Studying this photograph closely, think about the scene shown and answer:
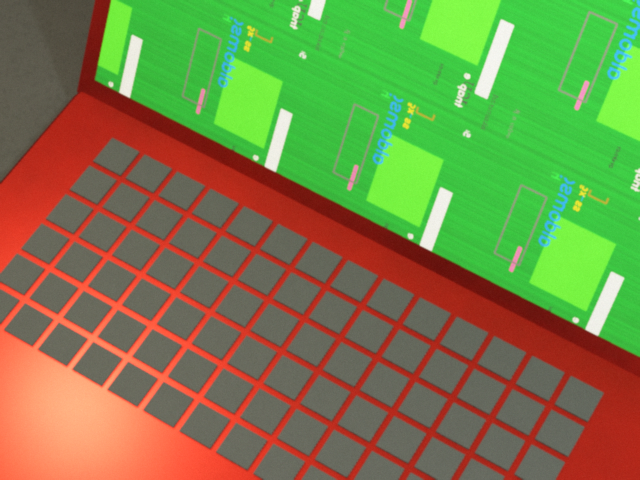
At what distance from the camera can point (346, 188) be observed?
684 mm

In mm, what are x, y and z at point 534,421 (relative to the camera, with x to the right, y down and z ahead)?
(93, 79, 641)

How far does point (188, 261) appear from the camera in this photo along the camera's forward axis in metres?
0.68

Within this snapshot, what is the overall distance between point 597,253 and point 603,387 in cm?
6.0

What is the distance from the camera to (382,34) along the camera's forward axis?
646 mm

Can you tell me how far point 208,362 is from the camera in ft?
2.15

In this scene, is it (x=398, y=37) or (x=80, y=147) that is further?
(x=80, y=147)

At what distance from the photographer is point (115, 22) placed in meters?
0.71

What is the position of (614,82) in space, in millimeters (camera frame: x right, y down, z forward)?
(120, -64, 606)

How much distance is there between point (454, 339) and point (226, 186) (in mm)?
133

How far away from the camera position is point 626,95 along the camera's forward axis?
60.5 centimetres

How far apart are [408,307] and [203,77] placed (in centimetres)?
14.5

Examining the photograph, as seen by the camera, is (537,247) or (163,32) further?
(163,32)

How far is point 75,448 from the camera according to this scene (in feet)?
2.09

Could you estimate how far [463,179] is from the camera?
655 mm

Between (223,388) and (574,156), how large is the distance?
182mm

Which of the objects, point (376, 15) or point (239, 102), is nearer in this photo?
point (376, 15)
